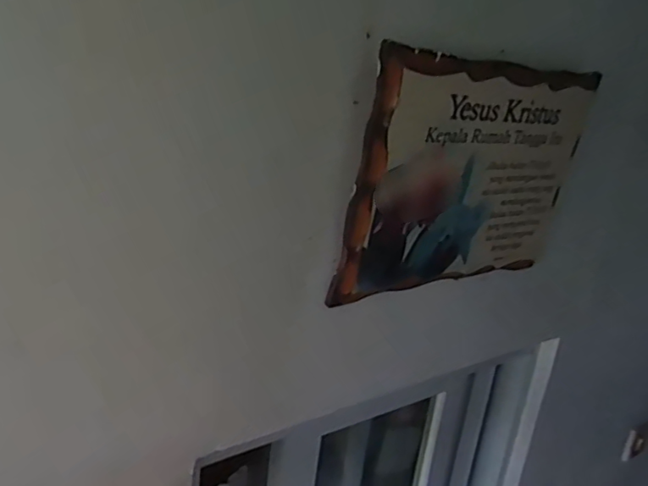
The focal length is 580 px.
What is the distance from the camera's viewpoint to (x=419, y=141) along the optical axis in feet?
1.696

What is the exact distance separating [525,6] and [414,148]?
5.58 inches

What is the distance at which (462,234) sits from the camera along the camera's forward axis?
62.2 centimetres

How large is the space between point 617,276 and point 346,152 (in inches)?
34.98

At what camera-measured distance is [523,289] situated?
115.0 cm

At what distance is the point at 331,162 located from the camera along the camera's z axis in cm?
50.5

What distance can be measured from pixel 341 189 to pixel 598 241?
2.179 feet

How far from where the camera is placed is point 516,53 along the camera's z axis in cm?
57.5

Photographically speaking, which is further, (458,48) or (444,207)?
(458,48)

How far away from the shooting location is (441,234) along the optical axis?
59.9cm

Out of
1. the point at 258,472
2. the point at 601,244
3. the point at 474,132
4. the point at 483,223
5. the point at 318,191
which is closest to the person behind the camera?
the point at 318,191

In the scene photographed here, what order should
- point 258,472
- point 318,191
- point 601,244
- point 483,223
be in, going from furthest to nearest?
point 601,244 > point 258,472 > point 483,223 > point 318,191

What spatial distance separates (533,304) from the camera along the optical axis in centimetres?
121.2

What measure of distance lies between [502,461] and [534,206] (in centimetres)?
63.8

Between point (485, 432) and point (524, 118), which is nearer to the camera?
point (524, 118)

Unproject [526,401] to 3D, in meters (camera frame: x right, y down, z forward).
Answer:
(0.360, 0.282, 1.037)

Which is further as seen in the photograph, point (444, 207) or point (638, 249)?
point (638, 249)

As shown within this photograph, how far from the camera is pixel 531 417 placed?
1.095m

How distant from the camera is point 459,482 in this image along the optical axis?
1083mm

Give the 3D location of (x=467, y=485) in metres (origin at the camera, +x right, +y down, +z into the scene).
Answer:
(0.273, 0.463, 1.114)

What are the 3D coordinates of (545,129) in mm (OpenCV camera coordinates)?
(245, -125, 643)

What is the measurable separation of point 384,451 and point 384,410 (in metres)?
0.205

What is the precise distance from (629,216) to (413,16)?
467mm
